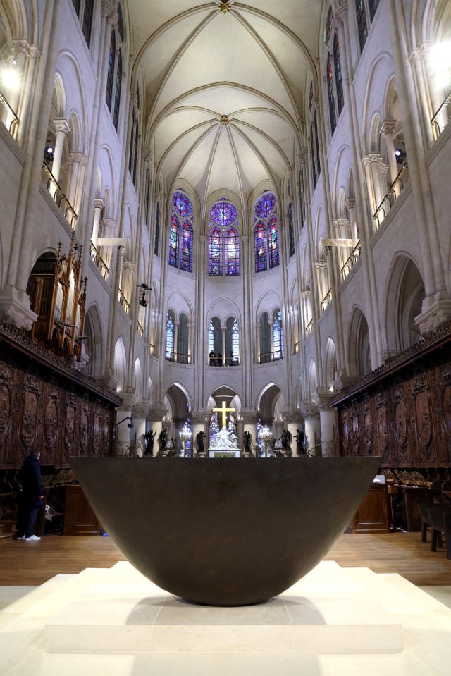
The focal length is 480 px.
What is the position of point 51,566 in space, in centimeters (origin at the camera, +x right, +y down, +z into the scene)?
(-168, 221, 469)

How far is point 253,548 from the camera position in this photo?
73.4 inches

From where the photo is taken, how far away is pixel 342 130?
674 inches

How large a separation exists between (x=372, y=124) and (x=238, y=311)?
1826cm

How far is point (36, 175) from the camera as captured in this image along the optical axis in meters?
9.90

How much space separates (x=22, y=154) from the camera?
31.5 feet

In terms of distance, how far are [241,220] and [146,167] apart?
412 inches

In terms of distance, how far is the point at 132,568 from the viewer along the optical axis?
10.4ft

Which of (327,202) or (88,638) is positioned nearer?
(88,638)

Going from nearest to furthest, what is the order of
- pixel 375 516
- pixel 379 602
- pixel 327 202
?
1. pixel 379 602
2. pixel 375 516
3. pixel 327 202

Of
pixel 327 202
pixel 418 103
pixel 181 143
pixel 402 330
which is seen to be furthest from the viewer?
pixel 181 143

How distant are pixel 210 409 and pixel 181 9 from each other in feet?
76.7

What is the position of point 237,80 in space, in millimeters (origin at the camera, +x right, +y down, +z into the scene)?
(621, -13771, 25891)

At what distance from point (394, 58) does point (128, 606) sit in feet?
41.8

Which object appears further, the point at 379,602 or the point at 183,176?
the point at 183,176

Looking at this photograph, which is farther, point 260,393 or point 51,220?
point 260,393

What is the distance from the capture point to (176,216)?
31891mm

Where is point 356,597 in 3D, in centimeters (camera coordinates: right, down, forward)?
(62, 122, 228)

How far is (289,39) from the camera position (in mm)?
22344

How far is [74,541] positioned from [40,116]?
8.32 meters

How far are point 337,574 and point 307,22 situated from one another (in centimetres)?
2435

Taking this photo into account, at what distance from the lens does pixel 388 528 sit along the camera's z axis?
765 centimetres

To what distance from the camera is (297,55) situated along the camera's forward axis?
23.2 meters
